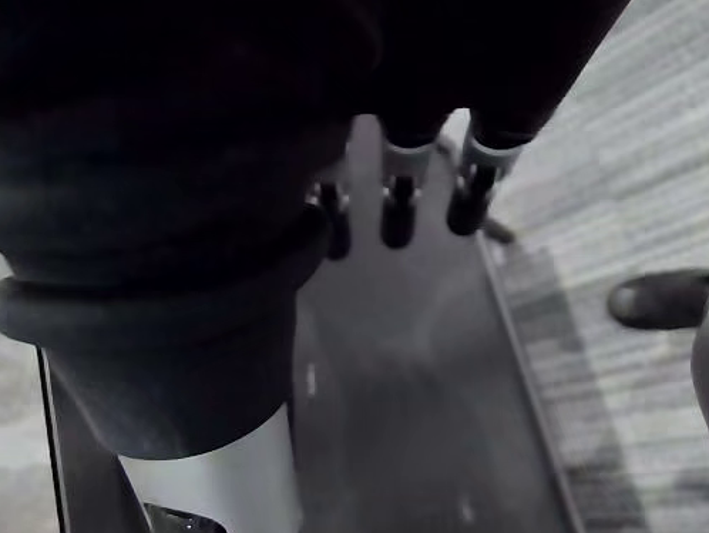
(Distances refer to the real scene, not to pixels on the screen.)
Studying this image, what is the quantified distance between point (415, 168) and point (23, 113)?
0.368ft

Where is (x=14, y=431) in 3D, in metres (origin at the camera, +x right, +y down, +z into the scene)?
(-0.095, 0.046, 0.119)

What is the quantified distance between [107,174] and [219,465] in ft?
0.175

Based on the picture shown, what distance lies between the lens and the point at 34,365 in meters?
0.128

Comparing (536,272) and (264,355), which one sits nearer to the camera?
(264,355)

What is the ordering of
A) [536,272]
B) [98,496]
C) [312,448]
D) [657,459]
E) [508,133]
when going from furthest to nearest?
[536,272], [657,459], [312,448], [98,496], [508,133]

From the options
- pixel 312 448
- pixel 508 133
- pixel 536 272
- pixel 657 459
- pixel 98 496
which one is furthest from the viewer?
pixel 536 272

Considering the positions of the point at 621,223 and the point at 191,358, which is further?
the point at 621,223

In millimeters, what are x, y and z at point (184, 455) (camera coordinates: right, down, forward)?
(-29, 33, 74)

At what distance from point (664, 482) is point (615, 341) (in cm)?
17.2

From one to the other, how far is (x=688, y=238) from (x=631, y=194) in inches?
3.26

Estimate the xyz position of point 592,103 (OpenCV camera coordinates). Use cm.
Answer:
(31.8, -21.7, 57.6)

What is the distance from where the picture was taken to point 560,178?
0.596 metres

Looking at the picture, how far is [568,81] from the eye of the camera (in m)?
0.084

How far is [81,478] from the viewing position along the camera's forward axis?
126 mm

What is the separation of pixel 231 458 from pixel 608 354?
585mm

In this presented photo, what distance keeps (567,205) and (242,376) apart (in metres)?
0.610

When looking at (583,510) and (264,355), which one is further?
(583,510)

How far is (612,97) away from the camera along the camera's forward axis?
56.1 cm

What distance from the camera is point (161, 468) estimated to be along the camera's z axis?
7.5 centimetres

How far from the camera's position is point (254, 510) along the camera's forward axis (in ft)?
0.267

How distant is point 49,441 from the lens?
4.90 inches

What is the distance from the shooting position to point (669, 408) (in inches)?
19.48
